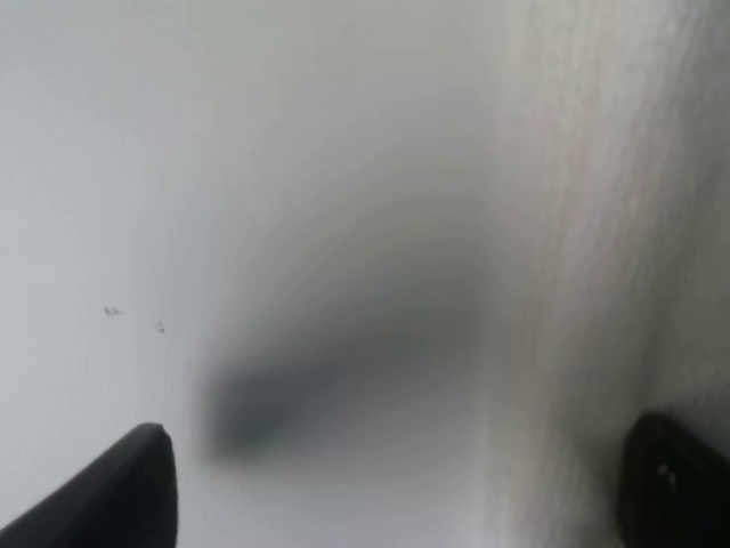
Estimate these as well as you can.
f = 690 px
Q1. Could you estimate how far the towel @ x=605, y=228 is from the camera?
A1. 0.111 metres

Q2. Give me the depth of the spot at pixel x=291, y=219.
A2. 0.122 metres

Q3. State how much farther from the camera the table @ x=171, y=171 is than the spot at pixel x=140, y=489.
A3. 0.025 metres

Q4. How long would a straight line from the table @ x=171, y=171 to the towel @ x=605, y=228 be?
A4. 0.073 metres

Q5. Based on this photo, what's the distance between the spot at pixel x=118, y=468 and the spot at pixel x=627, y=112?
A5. 0.090 metres

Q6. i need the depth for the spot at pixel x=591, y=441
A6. 0.120 metres

